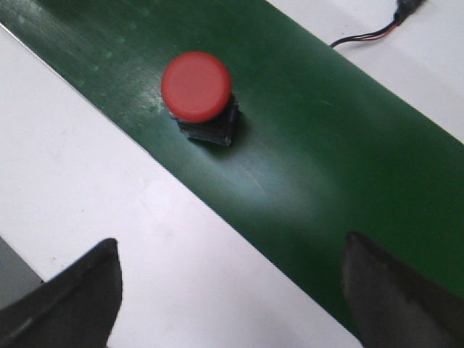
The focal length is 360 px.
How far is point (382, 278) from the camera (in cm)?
8.9
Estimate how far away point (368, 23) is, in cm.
33.0
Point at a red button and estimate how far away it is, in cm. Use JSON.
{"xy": [196, 83], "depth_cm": 19.6}
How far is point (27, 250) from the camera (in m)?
0.327
